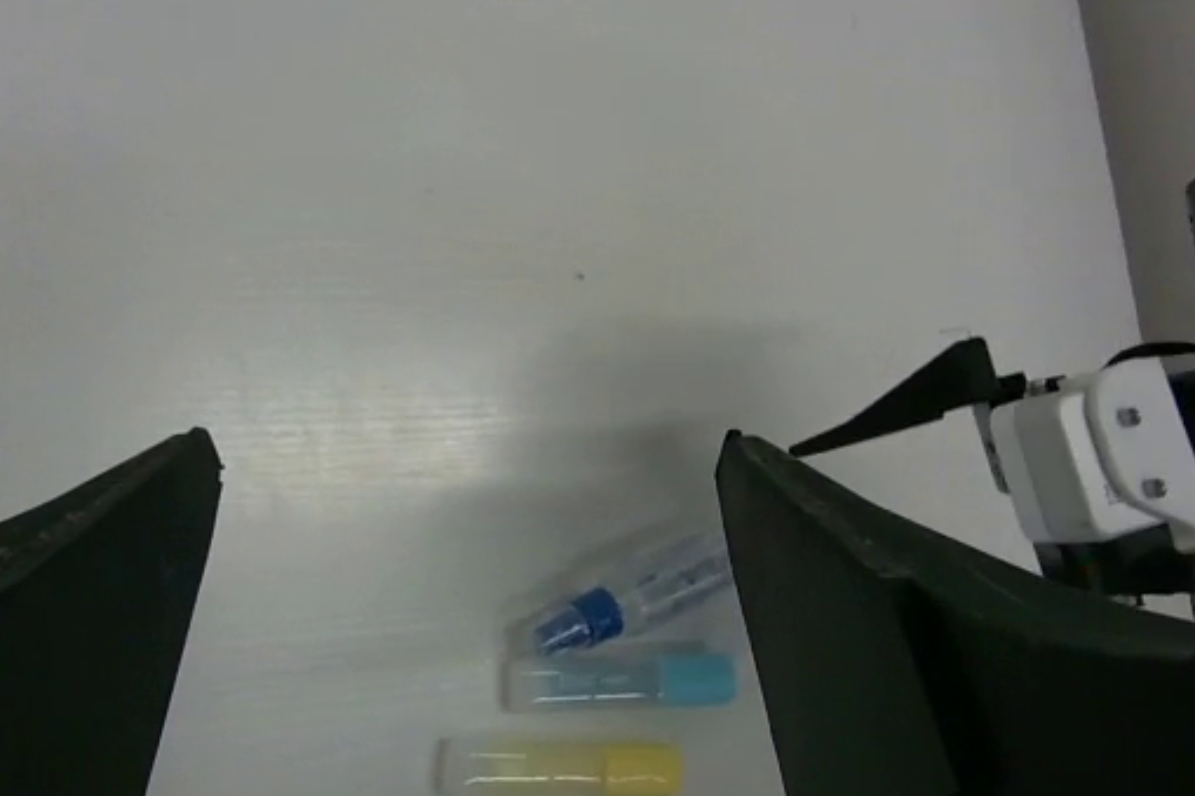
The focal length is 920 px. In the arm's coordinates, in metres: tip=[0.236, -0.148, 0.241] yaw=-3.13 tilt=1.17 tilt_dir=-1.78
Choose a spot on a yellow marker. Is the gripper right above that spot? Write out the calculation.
Yellow marker: pixel (480, 764)
Going straight down, the gripper lands at: (205, 525)
Gap right in the image ≈ 0.118 m
Gap up in the image ≈ -0.097 m
Image right, in the arm's axes = (cos(yaw), sin(yaw)) = (cos(-3.13), sin(-3.13)) = (-1.000, -0.012)
Image up, in the arm's axes = (-sin(yaw), cos(yaw)) = (0.012, -1.000)
Move = gap right × image right + gap up × image up = 0.118 × (-1.000, -0.012) + (-0.097) × (0.012, -1.000) = (-0.119, 0.096) m
New position = tip + move = (0.236, -0.148) + (-0.119, 0.096) = (0.117, -0.052) m
Length of the move = √((-0.119)² + 0.096²) = 0.153 m
Lined up (within 0.02 m)? 0.153 ≥ 0.02, so no
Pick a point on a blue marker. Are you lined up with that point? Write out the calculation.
Blue marker: pixel (677, 574)
Going straight down, the gripper lands at: (205, 525)
Gap right in the image ≈ 0.211 m
Gap up in the image ≈ -0.020 m
Image right, in the arm's axes = (cos(yaw), sin(yaw)) = (cos(-3.13), sin(-3.13)) = (-1.000, -0.012)
Image up, in the arm's axes = (-sin(yaw), cos(yaw)) = (0.012, -1.000)
Move = gap right × image right + gap up × image up = 0.211 × (-1.000, -0.012) + (-0.020) × (0.012, -1.000) = (-0.211, 0.017) m
New position = tip + move = (0.236, -0.148) + (-0.211, 0.017) = (0.025, -0.131) m
Length of the move = √((-0.211)² + 0.017²) = 0.212 m
Lined up (within 0.02 m)? 0.212 ≥ 0.02, so no
